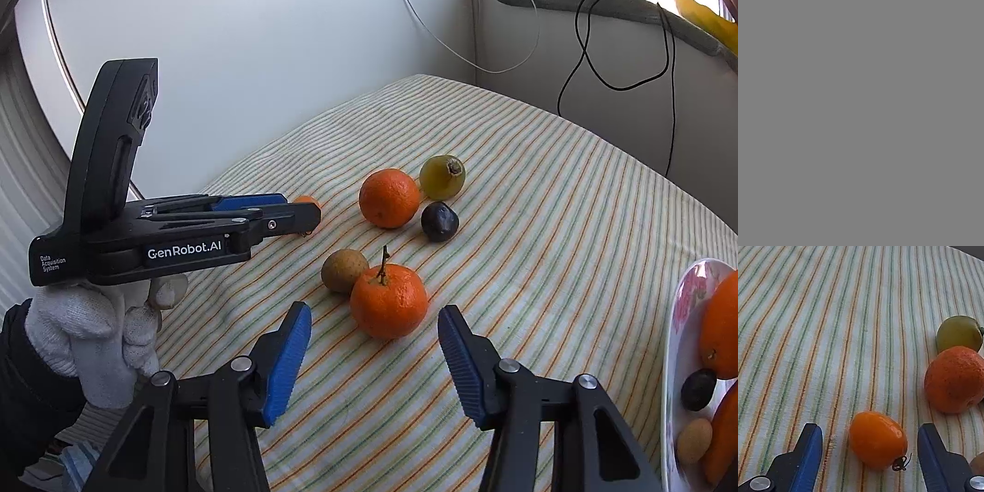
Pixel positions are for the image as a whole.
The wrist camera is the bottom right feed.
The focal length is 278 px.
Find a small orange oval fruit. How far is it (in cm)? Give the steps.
Position in the image: (877, 440)
Edge pixels: (847, 438), (907, 442)
Apparent size = √((907 − 847)² + (442 − 438)²) = 60 px
Real size ≈ 2.7 cm
Distance = focal length × real size ÷ apparent size = 278 × 2.7 ÷ 60 = 12.5 cm
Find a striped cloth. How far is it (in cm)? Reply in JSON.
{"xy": [786, 313], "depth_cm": 17.6}
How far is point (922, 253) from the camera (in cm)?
29.0
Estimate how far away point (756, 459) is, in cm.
11.1
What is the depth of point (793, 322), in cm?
17.1
